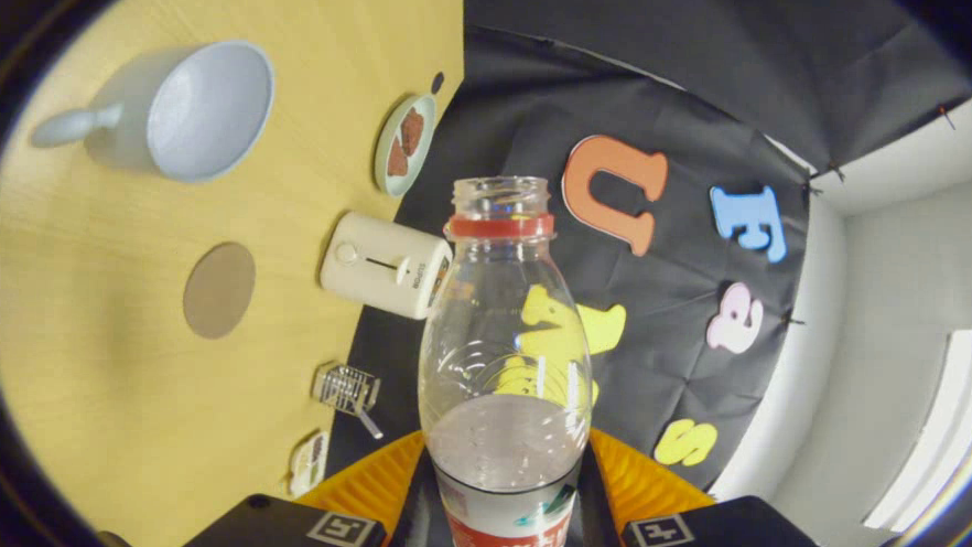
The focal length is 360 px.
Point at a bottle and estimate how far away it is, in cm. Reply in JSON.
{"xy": [501, 375], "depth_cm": 9.8}
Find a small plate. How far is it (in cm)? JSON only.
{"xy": [409, 105], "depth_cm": 49.6}
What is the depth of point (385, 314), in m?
0.781
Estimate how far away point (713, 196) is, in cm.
99.2
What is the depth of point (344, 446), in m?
0.785
